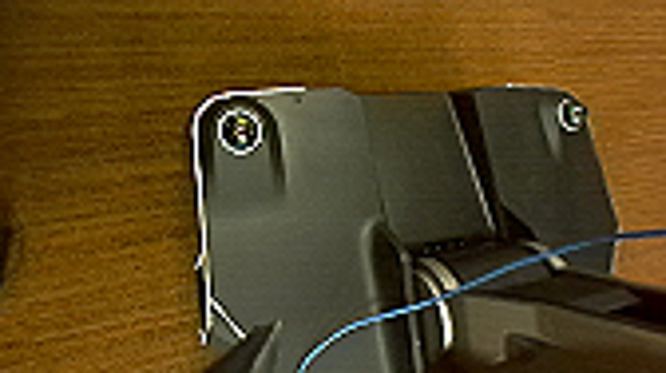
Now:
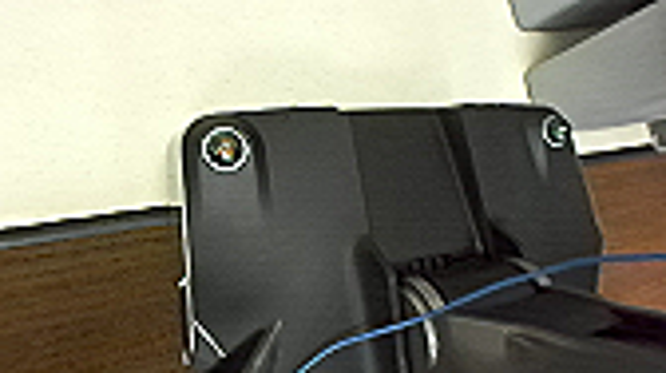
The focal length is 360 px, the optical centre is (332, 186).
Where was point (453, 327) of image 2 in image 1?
[470, 307]
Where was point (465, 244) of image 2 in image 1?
[478, 226]
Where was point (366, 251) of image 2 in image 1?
[378, 233]
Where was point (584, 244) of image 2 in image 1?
[598, 228]
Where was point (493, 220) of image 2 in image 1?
[505, 203]
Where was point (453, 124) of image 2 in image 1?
[466, 106]
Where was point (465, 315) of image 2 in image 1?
[482, 295]
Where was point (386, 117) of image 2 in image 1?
[398, 100]
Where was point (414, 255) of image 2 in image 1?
[426, 237]
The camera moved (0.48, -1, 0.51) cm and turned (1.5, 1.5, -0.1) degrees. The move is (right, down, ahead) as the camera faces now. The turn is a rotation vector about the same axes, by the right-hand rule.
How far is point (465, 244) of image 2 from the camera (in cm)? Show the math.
Match in image 1: (478, 226)
Lens distortion: small
With the camera's turn undone = (478, 226) rotated by (-1.5, -1.5, 0.1) degrees = (468, 235)
Disparity in y = 235 - 244 = -9 px, too small to triangulate
Depth ≈ 54.4 cm
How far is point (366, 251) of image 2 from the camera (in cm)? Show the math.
Match in image 1: (378, 233)
Lens distortion: small
With the camera's turn undone = (378, 233) rotated by (-1.5, -1.5, 0.1) degrees = (369, 243)
Disparity in y = 243 - 251 = -8 px, too small to triangulate
Depth ≈ 45.9 cm
